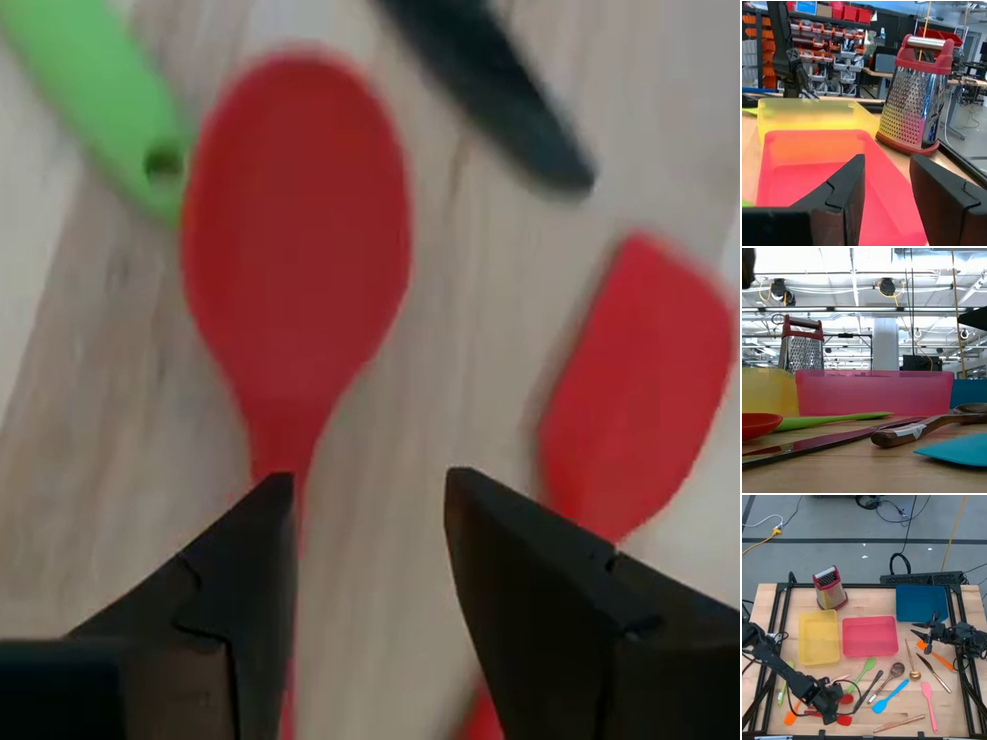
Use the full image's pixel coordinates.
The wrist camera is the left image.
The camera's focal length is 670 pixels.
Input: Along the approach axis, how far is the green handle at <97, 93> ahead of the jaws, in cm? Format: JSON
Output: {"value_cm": 2.4}
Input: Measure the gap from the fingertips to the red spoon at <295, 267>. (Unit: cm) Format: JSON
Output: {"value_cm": 4.0}
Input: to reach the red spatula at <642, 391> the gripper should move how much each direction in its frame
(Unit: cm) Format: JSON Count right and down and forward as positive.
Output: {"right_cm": 6.2, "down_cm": -0.4, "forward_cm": 3.5}
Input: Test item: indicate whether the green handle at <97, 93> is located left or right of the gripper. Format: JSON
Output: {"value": "left"}
